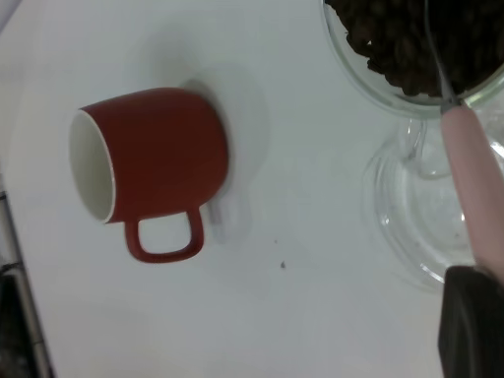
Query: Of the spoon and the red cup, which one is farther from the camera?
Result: The red cup
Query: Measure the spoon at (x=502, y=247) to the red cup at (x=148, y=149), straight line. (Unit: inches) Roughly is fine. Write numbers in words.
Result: Eleven inches
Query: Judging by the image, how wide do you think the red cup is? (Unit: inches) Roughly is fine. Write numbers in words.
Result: Four inches
